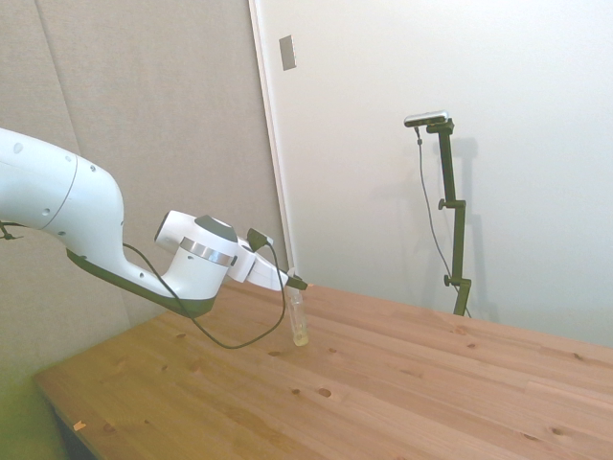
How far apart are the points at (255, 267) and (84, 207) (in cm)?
33.7
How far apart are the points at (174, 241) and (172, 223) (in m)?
0.036
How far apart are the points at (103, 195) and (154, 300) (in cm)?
19.7
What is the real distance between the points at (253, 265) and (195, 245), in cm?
13.8
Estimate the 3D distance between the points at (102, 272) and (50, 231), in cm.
8.9
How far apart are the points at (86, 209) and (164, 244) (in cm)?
23.9
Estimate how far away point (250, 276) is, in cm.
74.8
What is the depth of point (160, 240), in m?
0.711
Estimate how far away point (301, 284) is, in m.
0.885
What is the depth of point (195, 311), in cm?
65.3
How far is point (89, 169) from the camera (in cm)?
49.5
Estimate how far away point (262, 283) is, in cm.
75.0
